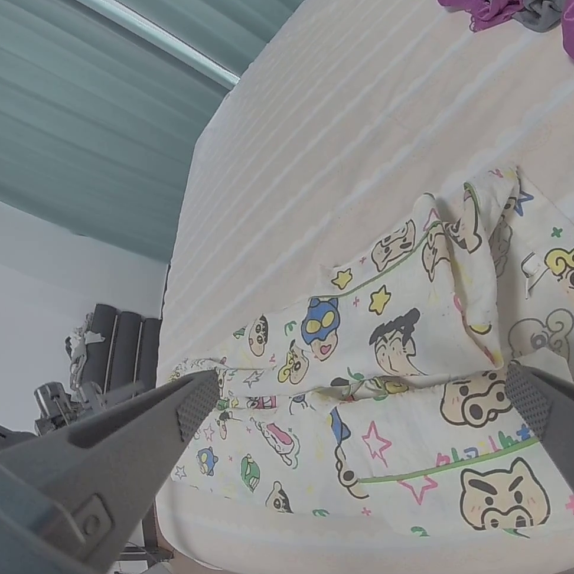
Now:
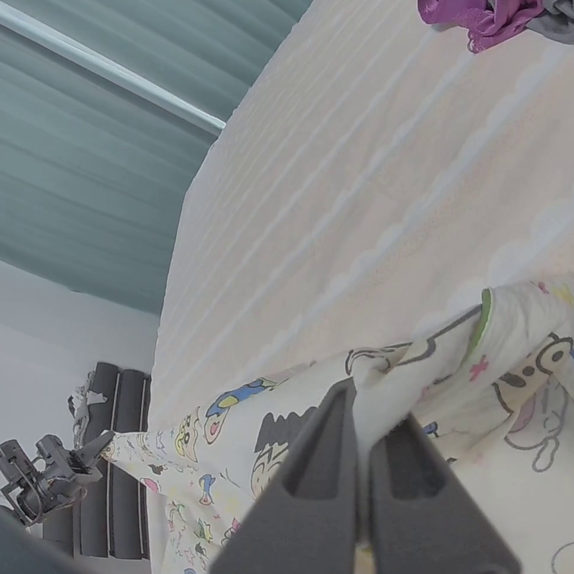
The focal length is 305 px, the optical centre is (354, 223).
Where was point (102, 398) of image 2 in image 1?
[100, 337]
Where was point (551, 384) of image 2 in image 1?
[502, 225]
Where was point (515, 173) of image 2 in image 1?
[489, 111]
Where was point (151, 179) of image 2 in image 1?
[160, 127]
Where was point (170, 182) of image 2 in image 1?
[179, 130]
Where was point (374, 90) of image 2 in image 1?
[395, 53]
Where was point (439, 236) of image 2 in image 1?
[438, 149]
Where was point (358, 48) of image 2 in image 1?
[382, 17]
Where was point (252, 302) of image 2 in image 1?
[283, 212]
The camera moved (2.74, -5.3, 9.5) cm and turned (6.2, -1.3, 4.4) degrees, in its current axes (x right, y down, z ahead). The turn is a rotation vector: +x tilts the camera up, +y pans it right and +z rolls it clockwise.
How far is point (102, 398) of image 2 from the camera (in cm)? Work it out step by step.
Same point in image 1: (100, 337)
Lens distortion: too large to triangulate
Depth by eye ≈ 136.4 cm
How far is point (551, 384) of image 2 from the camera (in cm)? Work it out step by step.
Same point in image 1: (502, 225)
Lens distortion: too large to triangulate
Depth by eye ≈ 10.5 cm
